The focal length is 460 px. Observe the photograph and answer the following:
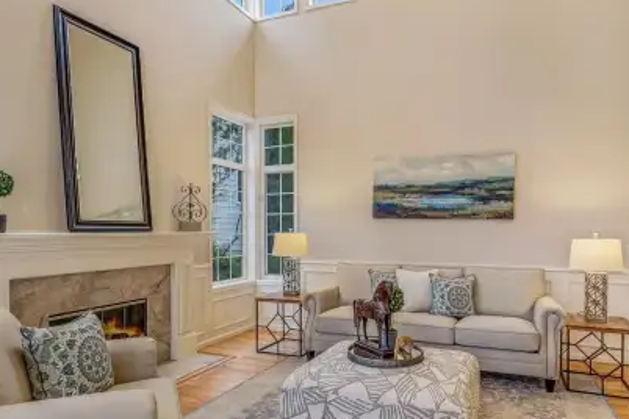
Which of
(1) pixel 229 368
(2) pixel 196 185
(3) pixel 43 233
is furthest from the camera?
(2) pixel 196 185

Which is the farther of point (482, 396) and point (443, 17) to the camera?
point (443, 17)

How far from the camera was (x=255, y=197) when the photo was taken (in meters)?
5.84

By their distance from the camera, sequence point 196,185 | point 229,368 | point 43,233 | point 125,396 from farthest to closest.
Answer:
point 196,185
point 229,368
point 43,233
point 125,396

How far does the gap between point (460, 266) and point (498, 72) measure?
2007mm

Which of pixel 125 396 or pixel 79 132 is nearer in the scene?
pixel 125 396

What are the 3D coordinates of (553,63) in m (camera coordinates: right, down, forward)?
(2.33, -1.42, 4.47)

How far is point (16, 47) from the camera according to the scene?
10.8 feet

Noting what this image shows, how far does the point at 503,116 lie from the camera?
4.64 m

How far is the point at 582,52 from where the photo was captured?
14.3 feet

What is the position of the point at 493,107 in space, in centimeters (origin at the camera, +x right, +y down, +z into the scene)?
(183, -104, 468)

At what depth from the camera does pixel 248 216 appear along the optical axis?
230 inches

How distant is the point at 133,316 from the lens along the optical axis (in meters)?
4.06

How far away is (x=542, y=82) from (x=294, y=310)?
362cm

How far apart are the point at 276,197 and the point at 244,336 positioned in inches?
68.3

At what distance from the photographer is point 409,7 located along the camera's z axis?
5098 mm

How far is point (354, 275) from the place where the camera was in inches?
184

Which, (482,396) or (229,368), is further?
(229,368)

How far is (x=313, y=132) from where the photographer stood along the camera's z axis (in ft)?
18.0

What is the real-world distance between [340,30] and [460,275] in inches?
122

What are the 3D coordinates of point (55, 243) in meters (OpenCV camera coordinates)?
(-1.77, 0.24, 3.23)

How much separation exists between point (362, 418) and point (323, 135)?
3751 millimetres

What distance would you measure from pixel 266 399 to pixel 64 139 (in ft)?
7.89
